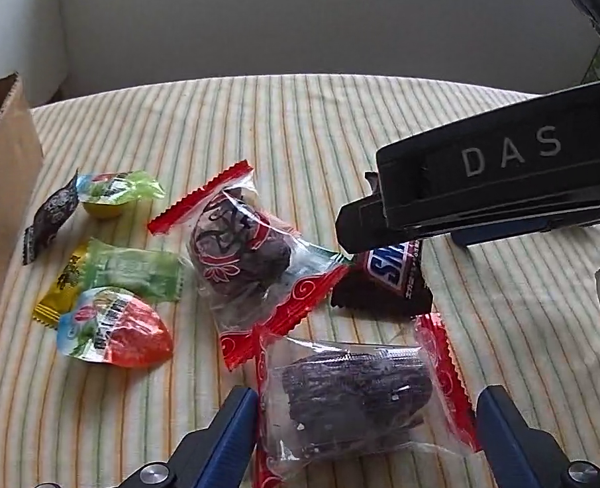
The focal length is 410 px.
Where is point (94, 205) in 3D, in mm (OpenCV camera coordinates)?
(-101, -20, 181)

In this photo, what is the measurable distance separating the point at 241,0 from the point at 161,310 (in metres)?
0.62

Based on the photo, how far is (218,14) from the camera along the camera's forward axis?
0.61 m

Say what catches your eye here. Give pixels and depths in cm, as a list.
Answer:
- yellow striped tablecloth (310, 138): 24.6 cm

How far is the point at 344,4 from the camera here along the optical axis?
62.4cm

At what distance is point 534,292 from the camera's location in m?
0.17

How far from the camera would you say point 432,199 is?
8.2 centimetres

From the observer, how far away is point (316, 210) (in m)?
0.20

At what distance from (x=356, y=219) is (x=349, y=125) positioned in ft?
0.47

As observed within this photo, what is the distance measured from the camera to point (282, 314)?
143 mm

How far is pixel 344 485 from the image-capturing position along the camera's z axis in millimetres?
116

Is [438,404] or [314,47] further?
[314,47]

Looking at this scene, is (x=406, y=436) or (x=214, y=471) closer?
(x=214, y=471)

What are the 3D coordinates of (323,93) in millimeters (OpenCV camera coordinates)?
(14, -111, 285)

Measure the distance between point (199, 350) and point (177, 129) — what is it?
15.6cm

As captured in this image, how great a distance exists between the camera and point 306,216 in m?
0.20

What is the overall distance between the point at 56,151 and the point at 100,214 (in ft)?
0.32

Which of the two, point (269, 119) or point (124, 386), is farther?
point (269, 119)
